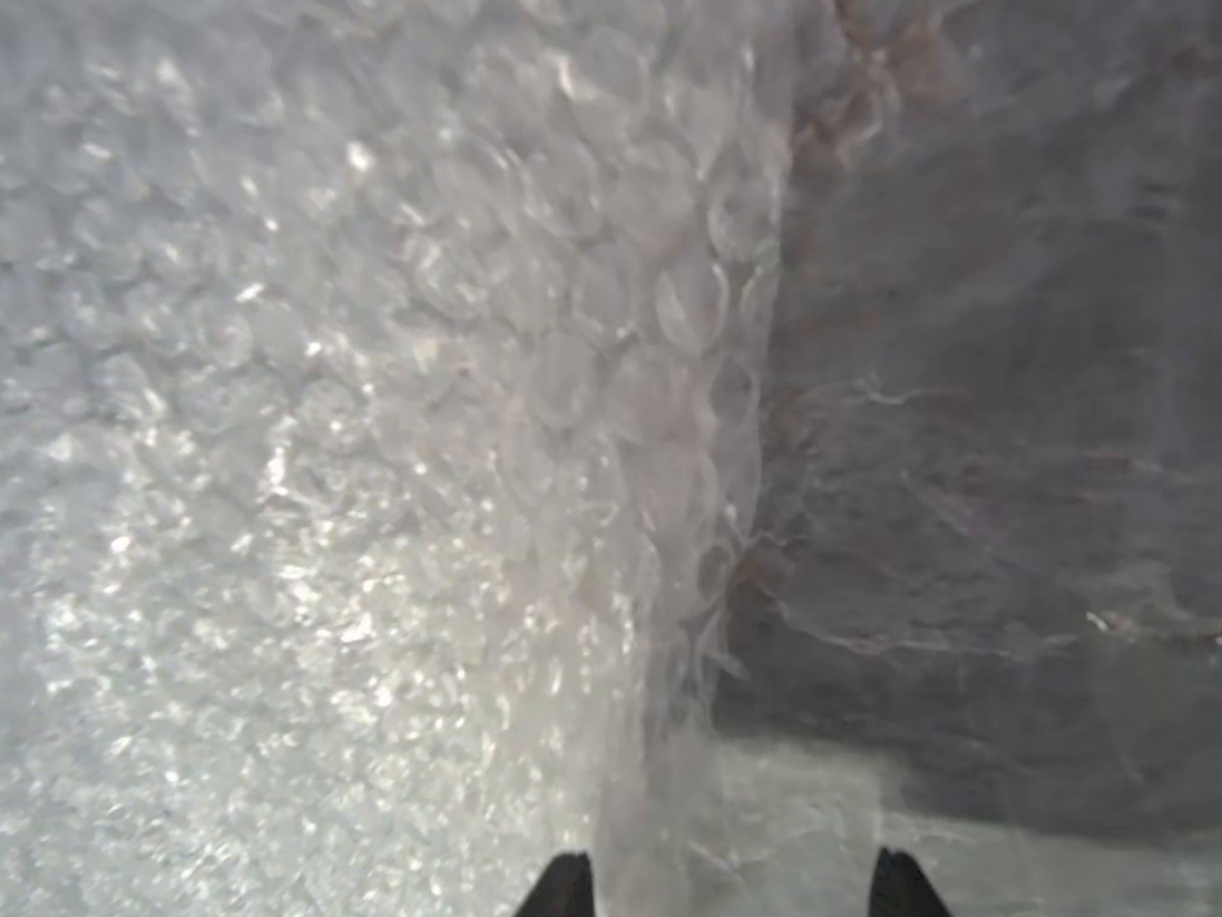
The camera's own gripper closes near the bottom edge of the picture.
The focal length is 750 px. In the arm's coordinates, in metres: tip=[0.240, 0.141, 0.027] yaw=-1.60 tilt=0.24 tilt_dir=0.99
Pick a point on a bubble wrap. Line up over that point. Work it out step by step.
Bubble wrap: pixel (217, 182)
Spot straight below the gripper: (754, 796)
Error right in the image ≈ -0.068 m
Error up in the image ≈ 0.081 m
Image right, in the arm's axes = (cos(yaw), sin(yaw)) = (cos(-1.60), sin(-1.60)) = (-0.029, -1.000)
Image up, in the arm's axes = (-sin(yaw), cos(yaw)) = (1.000, -0.029)
Move = error right × image right + error up × image up = -0.068 × (-0.029, -1.000) + 0.081 × (1.000, -0.029) = (0.083, 0.066) m
New position = tip + move = (0.240, 0.141) + (0.083, 0.066) = (0.323, 0.207) m
Length of the move = √(0.083² + 0.066²) = 0.106 m
Lined up before moving (within 0.02 m)? 0.106 ≥ 0.02, so no
